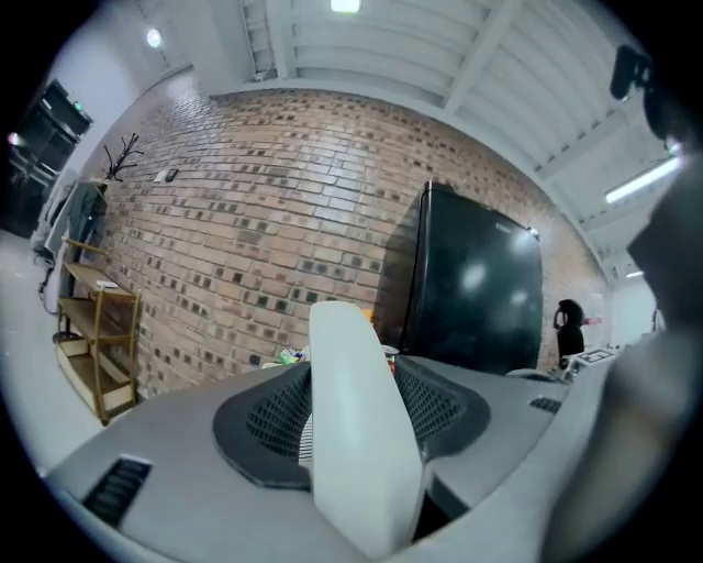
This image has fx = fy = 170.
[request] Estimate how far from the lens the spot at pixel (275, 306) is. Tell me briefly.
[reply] Depth: 62 centimetres.
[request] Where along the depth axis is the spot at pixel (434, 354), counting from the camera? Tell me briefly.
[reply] Maybe 27 centimetres.
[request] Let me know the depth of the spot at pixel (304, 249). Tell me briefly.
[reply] About 67 centimetres.
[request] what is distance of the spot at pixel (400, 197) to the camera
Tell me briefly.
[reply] 77 centimetres, roughly.
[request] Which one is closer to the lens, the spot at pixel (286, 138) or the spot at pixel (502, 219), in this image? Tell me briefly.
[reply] The spot at pixel (502, 219) is closer to the camera.
